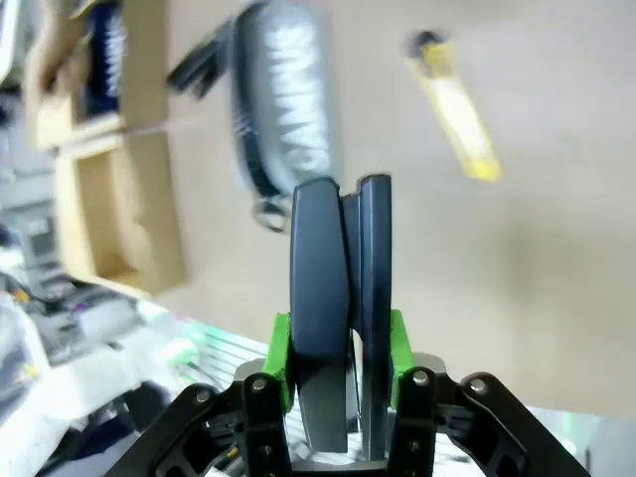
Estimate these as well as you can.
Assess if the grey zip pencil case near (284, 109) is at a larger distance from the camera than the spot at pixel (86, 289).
no

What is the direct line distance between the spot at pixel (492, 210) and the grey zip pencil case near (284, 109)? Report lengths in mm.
222 millimeters

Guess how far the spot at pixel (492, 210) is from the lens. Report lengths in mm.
310 millimeters

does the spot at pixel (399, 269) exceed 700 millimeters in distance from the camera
no

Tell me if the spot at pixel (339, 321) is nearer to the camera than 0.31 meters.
yes

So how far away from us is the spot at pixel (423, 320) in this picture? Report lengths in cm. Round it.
37 centimeters

